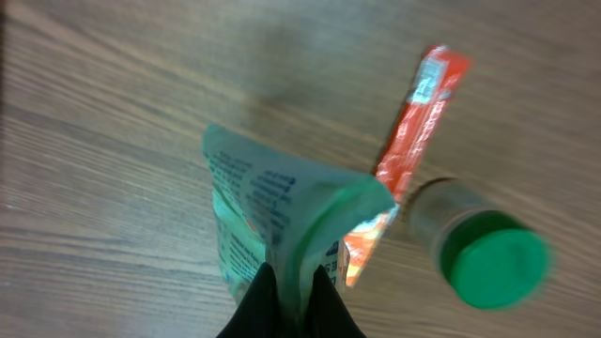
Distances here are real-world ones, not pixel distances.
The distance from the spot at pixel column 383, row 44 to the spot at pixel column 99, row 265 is 12.2 inches.
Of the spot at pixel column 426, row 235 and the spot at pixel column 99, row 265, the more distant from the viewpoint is the spot at pixel column 99, row 265.
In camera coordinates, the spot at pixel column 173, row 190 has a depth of 10.0 inches.
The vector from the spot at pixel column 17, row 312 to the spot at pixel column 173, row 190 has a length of 8.2 inches.
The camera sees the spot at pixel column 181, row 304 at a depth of 11.7 inches.
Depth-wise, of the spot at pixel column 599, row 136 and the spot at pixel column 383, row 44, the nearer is the spot at pixel column 383, row 44.
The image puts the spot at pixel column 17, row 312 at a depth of 11.5 inches.
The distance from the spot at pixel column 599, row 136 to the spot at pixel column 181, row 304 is 16.0 inches.
